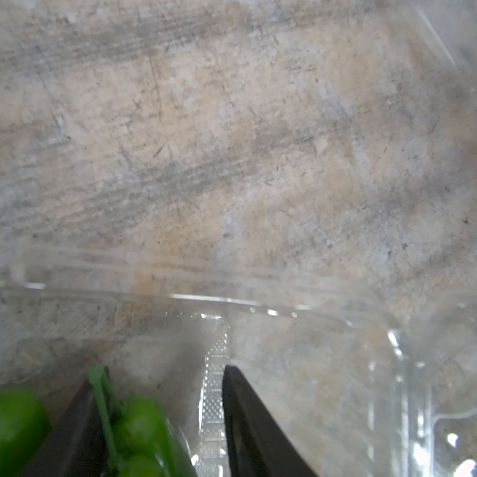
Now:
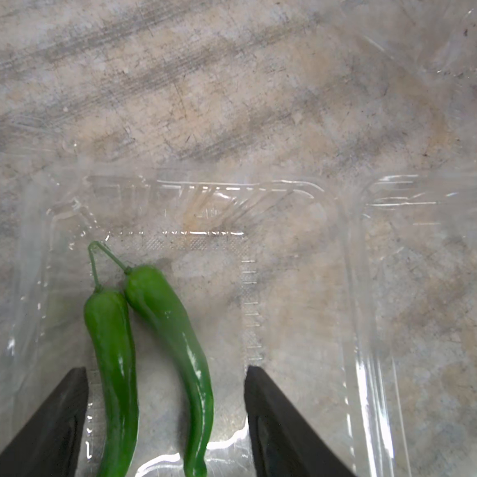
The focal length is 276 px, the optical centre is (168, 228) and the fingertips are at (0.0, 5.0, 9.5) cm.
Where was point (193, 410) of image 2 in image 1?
out of view
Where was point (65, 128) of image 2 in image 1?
out of view
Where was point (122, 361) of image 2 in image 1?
out of view
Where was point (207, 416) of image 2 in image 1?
out of view
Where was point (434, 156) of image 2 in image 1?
[476, 225]
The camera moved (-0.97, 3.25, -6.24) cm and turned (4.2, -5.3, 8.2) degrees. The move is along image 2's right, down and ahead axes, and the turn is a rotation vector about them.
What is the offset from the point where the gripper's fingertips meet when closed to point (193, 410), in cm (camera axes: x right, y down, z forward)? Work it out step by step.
In image 1: out of view, so can't triangulate
Depth by eye ≈ 13.0 cm
Right of the camera ≈ 1.2 cm
Down from the camera ≈ 8.0 cm
From the fingertips = (right, down, depth) - fingertips = (1.2, 8.0, 13.0) - (0.0, 5.0, 9.5) = (1.2, 3.0, 3.5) cm
Would the fingertips close on that exact spot? no
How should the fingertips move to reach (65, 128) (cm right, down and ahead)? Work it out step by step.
In image 1: out of view, so can't triangulate
Depth by eye ≈ 16.3 cm
Right of the camera ≈ -6.1 cm
Down from the camera ≈ -5.5 cm
From the fingertips = (right, down, depth) - fingertips = (-6.1, -5.5, 16.3) - (0.0, 5.0, 9.5) = (-6.1, -10.5, 6.8) cm
Would the fingertips close on that exact spot? no
